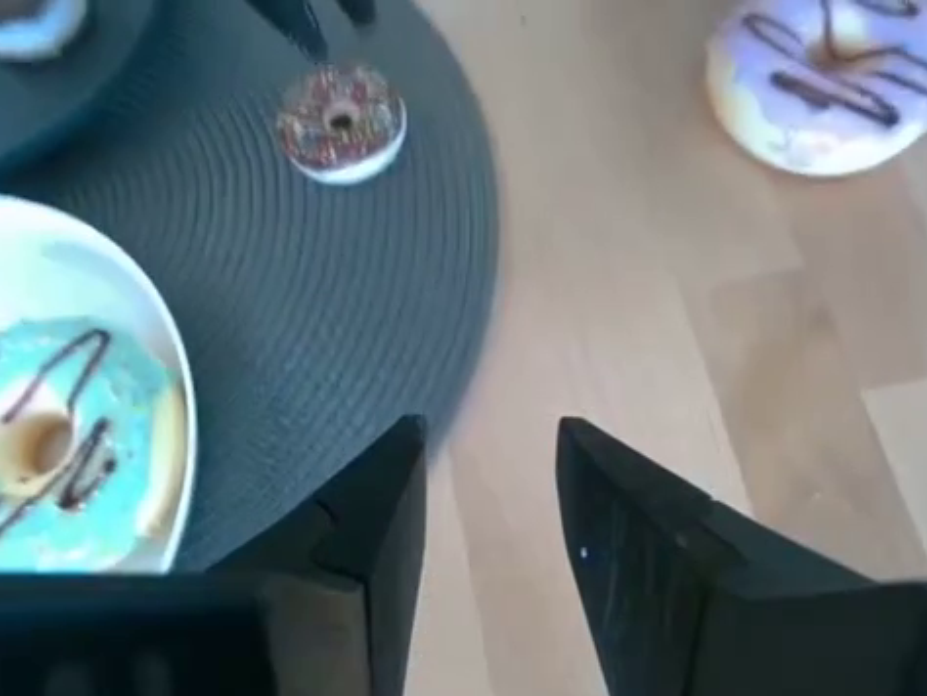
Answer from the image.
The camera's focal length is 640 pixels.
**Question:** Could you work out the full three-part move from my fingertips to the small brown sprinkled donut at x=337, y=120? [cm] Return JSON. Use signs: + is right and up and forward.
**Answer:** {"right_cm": -5.0, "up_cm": 5.3, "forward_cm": 16.5}

